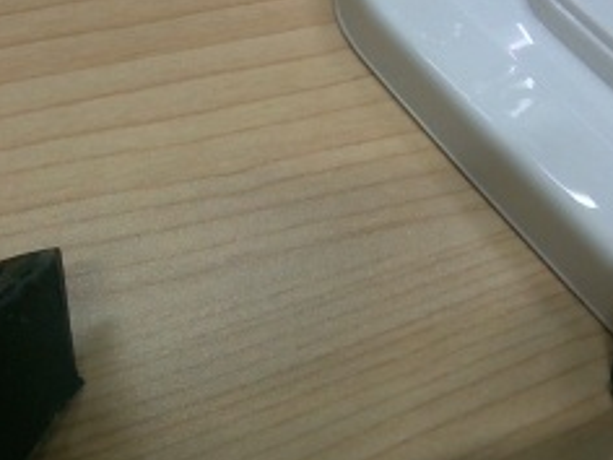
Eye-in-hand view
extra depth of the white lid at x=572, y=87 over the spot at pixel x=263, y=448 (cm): 3
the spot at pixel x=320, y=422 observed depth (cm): 9
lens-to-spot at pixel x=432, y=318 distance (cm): 10
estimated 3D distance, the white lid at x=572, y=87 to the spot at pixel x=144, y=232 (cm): 10
